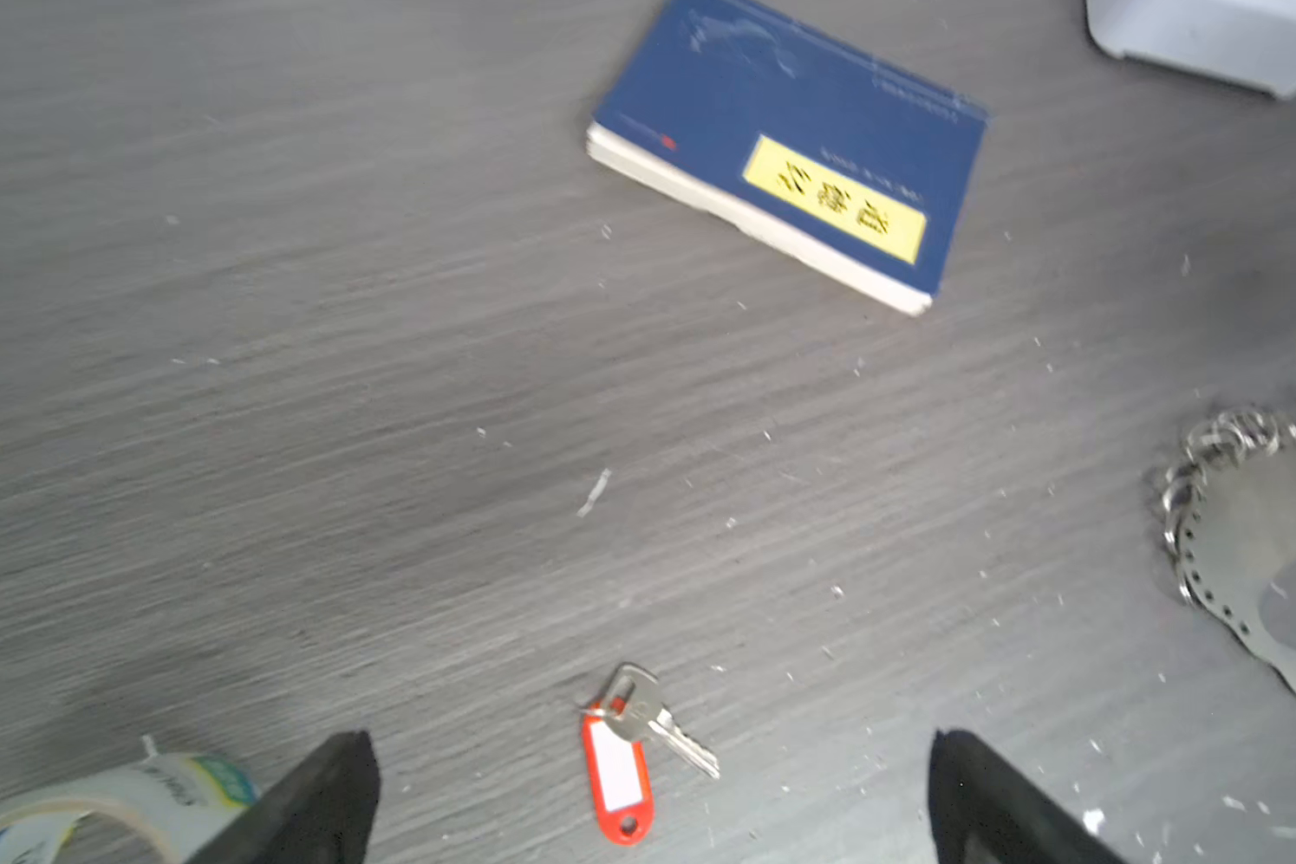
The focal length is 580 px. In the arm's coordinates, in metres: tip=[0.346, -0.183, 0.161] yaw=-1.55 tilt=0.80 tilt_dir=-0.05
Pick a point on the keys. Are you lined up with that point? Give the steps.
Keys: pixel (634, 747)
Spot straight below the gripper: (610, 702)
Offset right in the picture ≈ 0.010 m
Offset up in the picture ≈ -0.015 m
Picture right, in the arm's axes = (cos(yaw), sin(yaw)) = (cos(-1.55), sin(-1.55)) = (0.021, -1.000)
Picture up, in the arm's axes = (-sin(yaw), cos(yaw)) = (1.000, 0.021)
Move = offset right × picture right + offset up × picture up = 0.010 × (0.021, -1.000) + (-0.015) × (1.000, 0.021) = (-0.015, -0.010) m
Target = tip + move = (0.346, -0.183) + (-0.015, -0.010) = (0.331, -0.193) m
Length of the move = √((-0.015)² + (-0.010)²) = 0.018 m
Lined up (within 0.02 m)? 0.018 < 0.02, so yes
